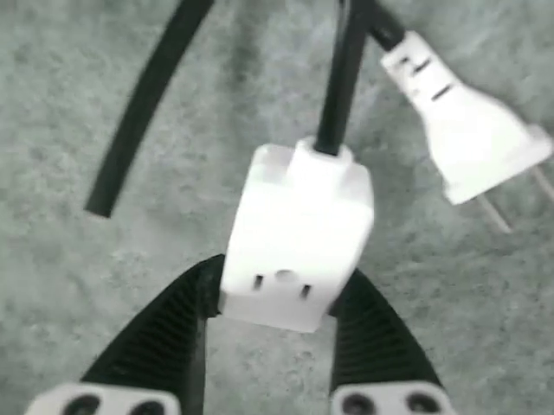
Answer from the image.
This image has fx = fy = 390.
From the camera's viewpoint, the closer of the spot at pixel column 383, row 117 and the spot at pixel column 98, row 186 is the spot at pixel column 98, row 186.
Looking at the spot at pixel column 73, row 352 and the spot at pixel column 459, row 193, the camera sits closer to the spot at pixel column 459, row 193.
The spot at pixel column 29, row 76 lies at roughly 0.11 m from the camera.
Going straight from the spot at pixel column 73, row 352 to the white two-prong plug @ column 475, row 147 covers 0.17 m.
